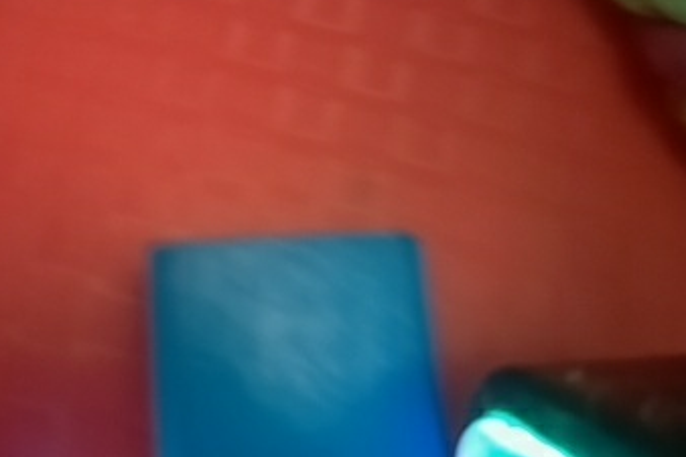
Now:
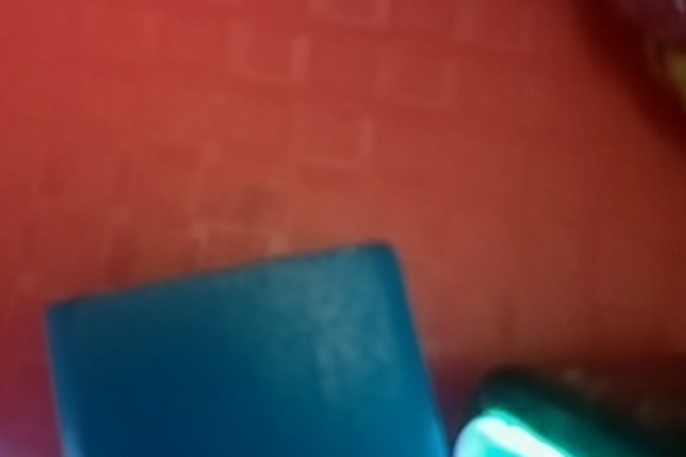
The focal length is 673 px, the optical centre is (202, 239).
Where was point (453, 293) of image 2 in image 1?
[511, 275]
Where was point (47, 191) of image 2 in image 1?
[195, 167]
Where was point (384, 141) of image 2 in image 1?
[463, 151]
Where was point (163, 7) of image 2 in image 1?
[294, 31]
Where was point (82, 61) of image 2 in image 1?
[227, 67]
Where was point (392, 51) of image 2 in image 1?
[472, 82]
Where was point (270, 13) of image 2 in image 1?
[378, 43]
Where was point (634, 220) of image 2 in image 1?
[656, 231]
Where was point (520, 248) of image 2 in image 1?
[565, 245]
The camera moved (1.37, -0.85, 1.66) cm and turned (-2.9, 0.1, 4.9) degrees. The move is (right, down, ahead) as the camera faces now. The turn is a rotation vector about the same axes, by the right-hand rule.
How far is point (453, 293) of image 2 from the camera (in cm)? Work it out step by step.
In image 1: (511, 275)
Lens distortion: small
Corrected for the turn = (511, 275) rotated by (2.9, -0.1, -4.9) degrees = (510, 214)
Disparity in y = 214 - 293 = -79 px
Pixels from centre = 214 - 239 = -25 px
Depth = (focal length × move down - pixels from centre × move ahead) / disparity = (673 × (-0.85) - (-25) × 1.66) / (-79) = (-572.05 - (-41.5)) / (-79) = -530.55 / (-79) = 6.7 cm
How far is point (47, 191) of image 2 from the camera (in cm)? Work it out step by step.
In image 1: (195, 167)
Lens distortion: small
Corrected for the turn = (195, 167) rotated by (2.9, -0.1, -4.9) degrees = (186, 133)
Disparity in x = 186 - 47 = 139 px
Pixels from centre = 186 - 202 = -16 px
Depth = (focal length × move right - pixels from centre × move ahead) / disparity = (673 × 1.37 - (-16) × 1.66) / 139 = (922.01 - (-26.56)) / 139 = 948.57 / 139 = 6.8 cm
